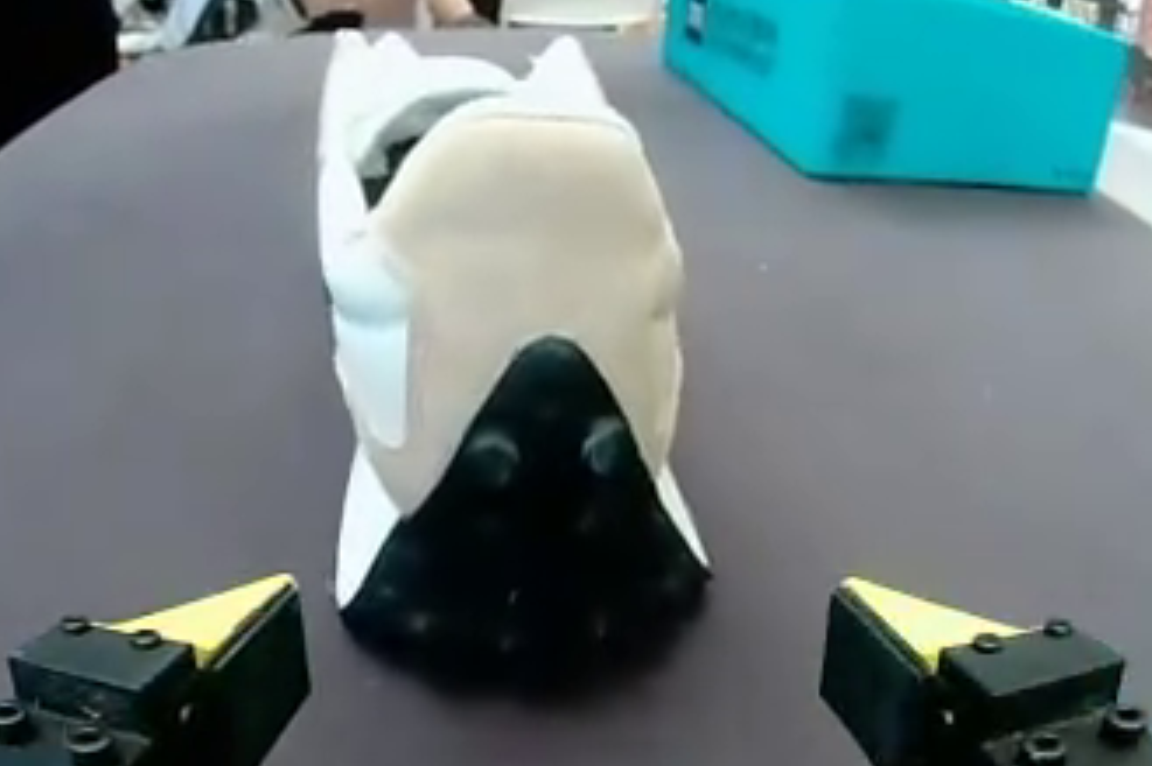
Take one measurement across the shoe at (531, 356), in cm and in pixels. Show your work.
Actual span ≈ 6.8 cm
Edge pixels: (339, 365), (678, 350)
Span in the image = sqrt((678 - 339)^2 + (365 - 350)^2) = 339 px
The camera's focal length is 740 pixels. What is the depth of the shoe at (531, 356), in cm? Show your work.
Distance from the camera = focal length * actual span / span in the image = 740 * 6.8 / 339 = 14.8 cm
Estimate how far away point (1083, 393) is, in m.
0.267
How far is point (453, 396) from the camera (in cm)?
13.1
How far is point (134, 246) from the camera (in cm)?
34.0
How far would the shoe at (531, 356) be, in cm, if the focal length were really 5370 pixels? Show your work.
Distance from the camera = focal length * actual span / span in the image = 5370 * 6.8 / 339 = 107.7 cm
